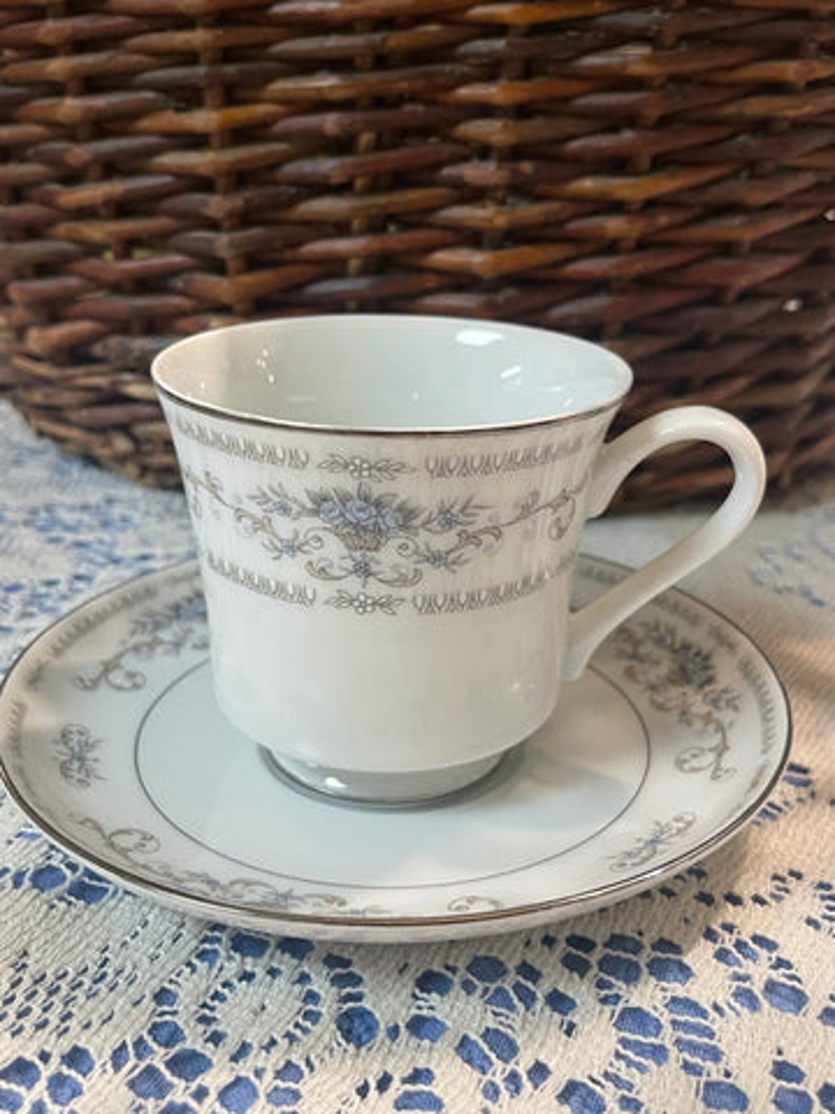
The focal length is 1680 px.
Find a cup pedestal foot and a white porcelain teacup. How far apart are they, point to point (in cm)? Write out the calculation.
Cup pedestal foot: at (381, 780), depth ≈ 30.3 cm
White porcelain teacup: at (409, 532), depth ≈ 28.2 cm
Gap across the image ≈ 4.5 cm
Depth gap = 30.3 - 28.2 = 2.1 cm
Distance = √(gap across the image² + depth gap²) = √(4.5² + 2.1²) = 5.0 cm
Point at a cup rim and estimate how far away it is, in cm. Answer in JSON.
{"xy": [383, 430], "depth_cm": 27.0}
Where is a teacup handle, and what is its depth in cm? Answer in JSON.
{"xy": [683, 548], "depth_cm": 31.7}
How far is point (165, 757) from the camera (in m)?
0.313
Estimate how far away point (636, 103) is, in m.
0.344
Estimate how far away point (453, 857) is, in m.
0.284
